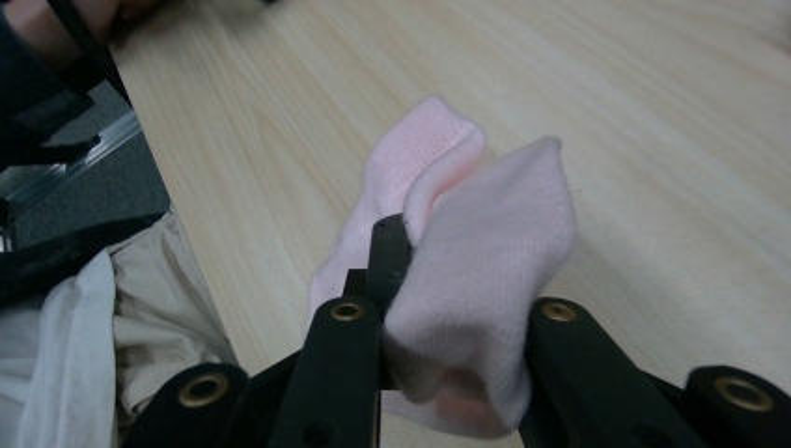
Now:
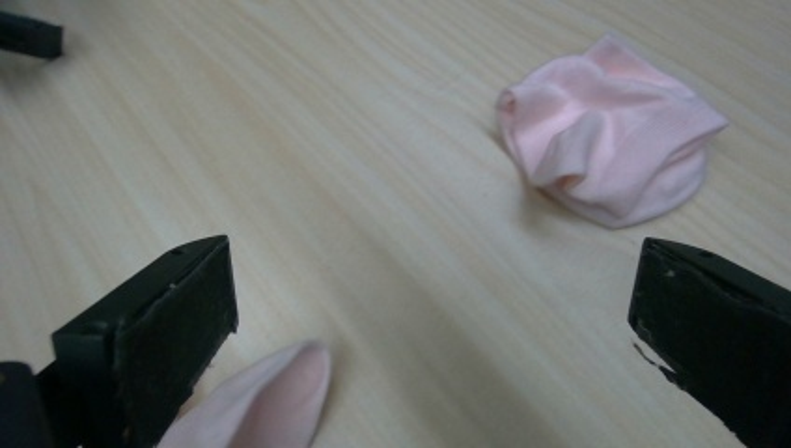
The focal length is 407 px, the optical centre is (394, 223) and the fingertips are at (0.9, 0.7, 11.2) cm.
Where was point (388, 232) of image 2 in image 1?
[650, 153]
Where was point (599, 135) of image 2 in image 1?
out of view
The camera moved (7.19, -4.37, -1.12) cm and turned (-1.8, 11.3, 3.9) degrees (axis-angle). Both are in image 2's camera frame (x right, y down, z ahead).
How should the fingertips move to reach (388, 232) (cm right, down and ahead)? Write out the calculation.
Match in image 1: (650, 153)
Lens distortion: small
Without the rotation = (650, 153) rotated by (1.8, -11.3, -3.9) degrees = (545, 134)
Parallax in x = 545 − 388 = 157 px
Pixels from centre = 545 − 394 = 151 px
Depth = (focal length × move right − pixels from centre × move ahead) / parallax = (407 × 7.19 − 151 × (-1.12)) / 157 = (2926.33 − (-169.12)) / 157 = 3095.45 / 157 = 19.7 cm
Right of the camera = (x − centre x) × depth / focal length = (388 − 394) × 19.7 / 407 = -0.3 cm
Down from the camera = (y − centre y) × depth / focal length = (232 − 223) × 19.7 / 407 = 0.4 cm
Offset = (right, down, depth) − fingertips = (-0.3, 0.4, 19.7) − (0.9, 0.7, 11.2) = (-1.2, -0.3, 8.5) cm
Would the fingertips close on that exact spot? no
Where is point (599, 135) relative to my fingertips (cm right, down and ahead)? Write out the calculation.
Match in image 1: out of view, so can't triangulate
Depth ≈ 17.8 cm
Right of the camera = (x − centre x) × depth / focal length = (599 − 394) × 17.8 / 407 = 9.0 cm
Down from the camera = (y − centre y) × depth / focal length = (135 − 223) × 17.8 / 407 = -3.8 cm
Offset = (right, down, depth) − fingertips = (9.0, -3.8, 17.8) − (0.9, 0.7, 11.2) = (8.1, -4.5, 6.6) cm
Would the fingertips close on that exact spot? no
